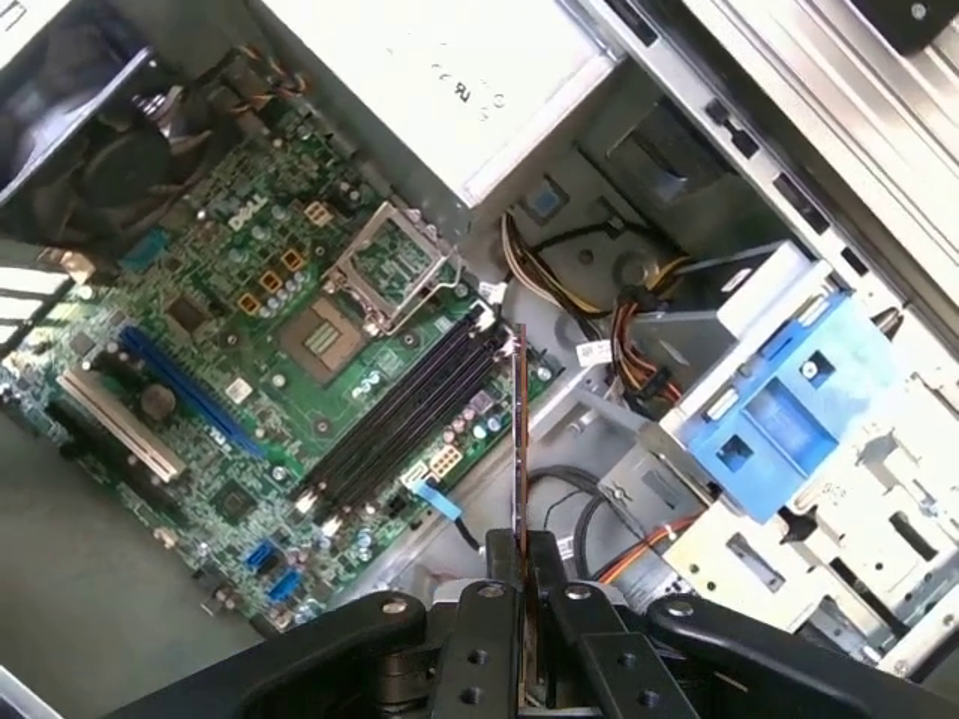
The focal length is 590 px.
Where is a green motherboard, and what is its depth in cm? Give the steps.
Pixel: (288, 345)
Edges: (138, 516), (428, 234)
Span in pixels = √((428 - 138)² + (516 - 234)²) = 405 px
True span ≈ 24.7 cm
Depth = focal length · true span / span in pixels = 590 · 24.7 / 405 = 36.0 cm
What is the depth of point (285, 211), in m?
0.346
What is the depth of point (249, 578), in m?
0.366
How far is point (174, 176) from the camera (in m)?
0.285
